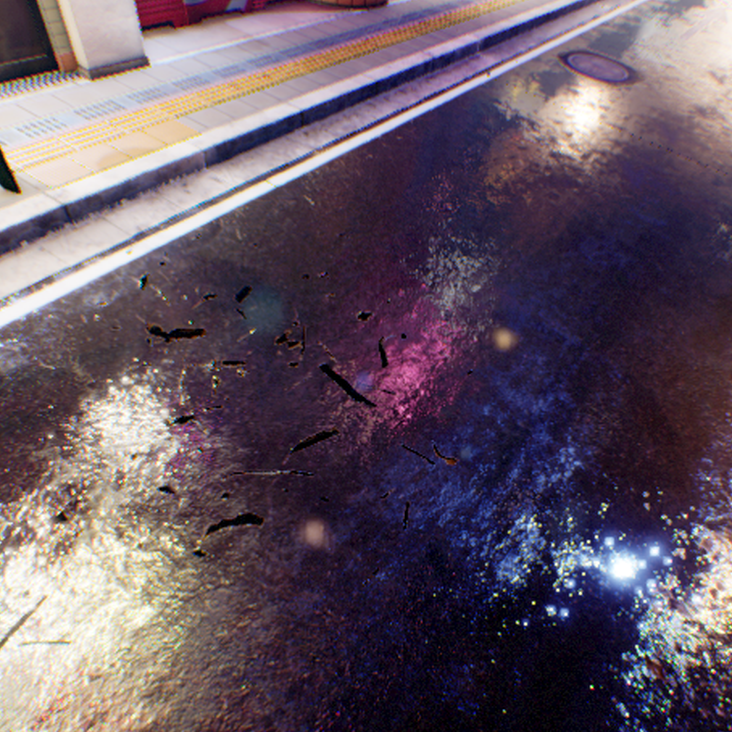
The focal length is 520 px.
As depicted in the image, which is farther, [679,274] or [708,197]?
[708,197]

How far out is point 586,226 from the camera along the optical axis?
5.45 meters

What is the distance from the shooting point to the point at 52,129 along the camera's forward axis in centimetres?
521

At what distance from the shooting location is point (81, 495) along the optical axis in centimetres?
297

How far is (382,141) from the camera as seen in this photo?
20.5 ft

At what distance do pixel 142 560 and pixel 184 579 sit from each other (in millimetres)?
249

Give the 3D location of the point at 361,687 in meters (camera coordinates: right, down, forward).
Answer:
(-0.02, 1.55, 2.34)

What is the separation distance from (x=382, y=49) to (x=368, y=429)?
637cm

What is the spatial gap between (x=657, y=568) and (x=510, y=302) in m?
2.45

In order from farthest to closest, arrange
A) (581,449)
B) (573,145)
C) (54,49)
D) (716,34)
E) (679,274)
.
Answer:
(716,34) > (573,145) > (54,49) > (679,274) > (581,449)

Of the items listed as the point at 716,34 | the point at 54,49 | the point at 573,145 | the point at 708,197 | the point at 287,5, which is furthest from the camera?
the point at 716,34

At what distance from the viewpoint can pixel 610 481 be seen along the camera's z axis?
10.6 feet

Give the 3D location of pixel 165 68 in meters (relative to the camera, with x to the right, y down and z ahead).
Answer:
(-2.15, -3.22, 6.38)

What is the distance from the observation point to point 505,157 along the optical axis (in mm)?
6335

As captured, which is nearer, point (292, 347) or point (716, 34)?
point (292, 347)

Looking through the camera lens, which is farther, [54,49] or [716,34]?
[716,34]

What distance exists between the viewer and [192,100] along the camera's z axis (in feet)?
19.4

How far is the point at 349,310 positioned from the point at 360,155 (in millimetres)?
2545

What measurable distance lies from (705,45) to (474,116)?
25.1ft

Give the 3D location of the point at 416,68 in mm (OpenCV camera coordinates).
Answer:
(739, -3957, 7420)

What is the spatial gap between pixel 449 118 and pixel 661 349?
426 centimetres

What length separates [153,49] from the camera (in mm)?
6708

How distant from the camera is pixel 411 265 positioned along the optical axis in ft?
15.4
